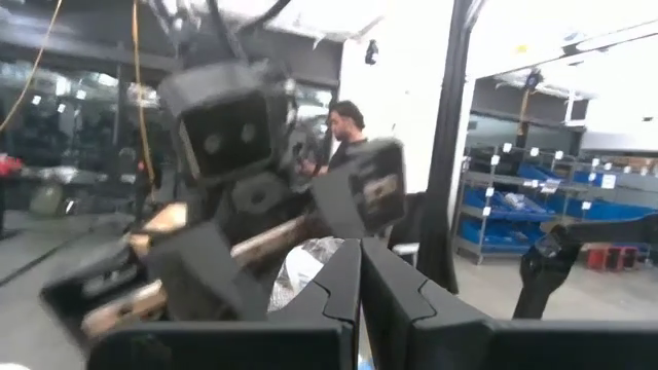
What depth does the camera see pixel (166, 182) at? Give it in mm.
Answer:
4392
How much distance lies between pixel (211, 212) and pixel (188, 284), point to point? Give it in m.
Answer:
0.044
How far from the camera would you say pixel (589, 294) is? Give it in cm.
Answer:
385.5
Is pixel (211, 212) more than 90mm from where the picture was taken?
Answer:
yes
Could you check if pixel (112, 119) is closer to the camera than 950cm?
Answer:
yes
